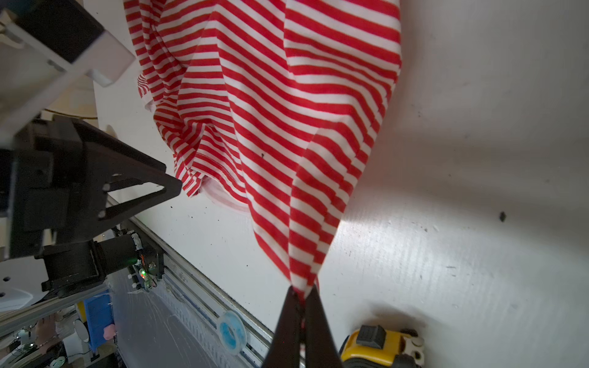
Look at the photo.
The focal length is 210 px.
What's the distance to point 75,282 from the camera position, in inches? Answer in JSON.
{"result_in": 13.7}

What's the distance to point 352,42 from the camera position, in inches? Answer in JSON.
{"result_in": 5.0}

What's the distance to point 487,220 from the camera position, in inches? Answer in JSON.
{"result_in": 4.9}

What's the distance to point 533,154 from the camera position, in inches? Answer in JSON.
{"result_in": 4.3}

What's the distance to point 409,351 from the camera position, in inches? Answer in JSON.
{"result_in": 5.5}

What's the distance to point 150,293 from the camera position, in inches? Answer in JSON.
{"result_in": 18.3}

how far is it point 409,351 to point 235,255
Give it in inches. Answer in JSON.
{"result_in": 8.2}

